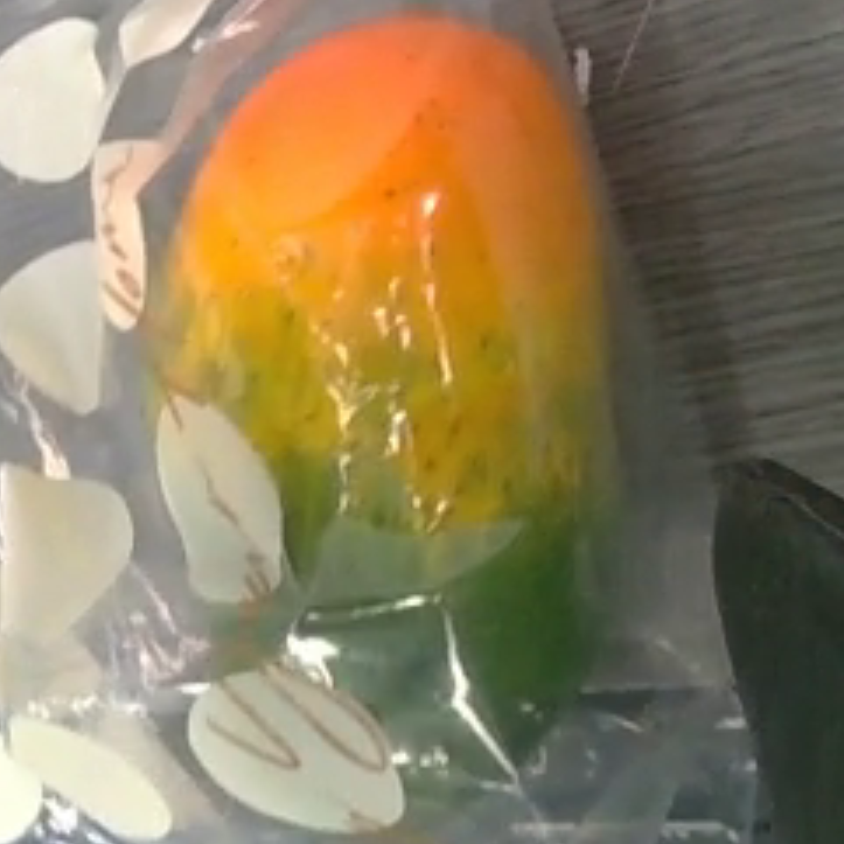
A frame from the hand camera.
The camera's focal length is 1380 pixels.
Give me the width of the fake mango at column 386, row 285, please. A rough figure will do. Tell me briefly.
About 5 centimetres across.
Measure longest side of the fake mango at column 386, row 285. A rough figure will do. Tell me briefly.
Approximately 10 centimetres.
